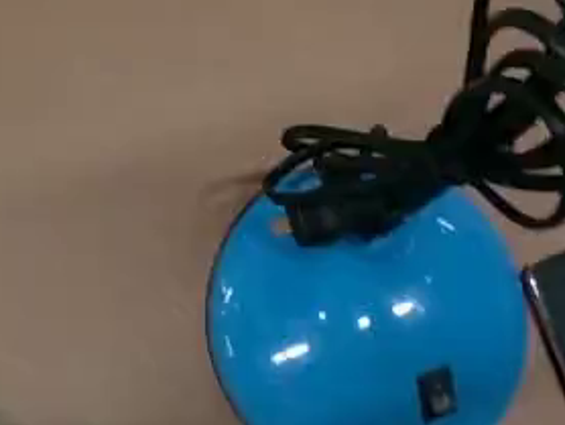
What's the distance between the spot at pixel 287,59 and the spot at pixel 279,395? I need it in mm. Tell me briefly.
They're about 145 millimetres apart.
What's the distance between the spot at pixel 112,137 and the spot at pixel 78,72? I need it in mm. Tell me briefly.
They're about 29 millimetres apart.
What's the distance between the spot at pixel 9,243 and the spot at pixel 145,259? I need it in mm. Tell me briefly.
They're about 49 millimetres apart.
At what distance from the camera does the spot at pixel 145,259 appear? I need it in mm. Tell me briefly.
313 millimetres.
hey which is further back, the spot at pixel 287,59 or the spot at pixel 9,243
Tell me briefly.
The spot at pixel 287,59 sits farther back.
If I'm looking through this camera, how far away is the spot at pixel 78,72? I need it in mm. Tell me briefly.
I'd say 328 millimetres.
i need the depth for the spot at pixel 112,137
I need it in mm. Tell me briefly.
Depth: 324 millimetres.
